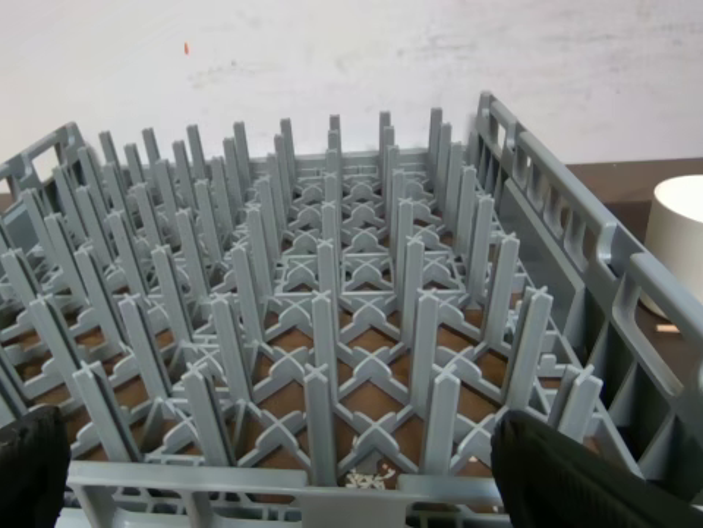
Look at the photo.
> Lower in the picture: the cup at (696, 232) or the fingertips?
the fingertips
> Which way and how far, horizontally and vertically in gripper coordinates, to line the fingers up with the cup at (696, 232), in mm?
250mm to the right, 35mm down
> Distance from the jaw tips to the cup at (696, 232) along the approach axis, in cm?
approx. 19.3cm
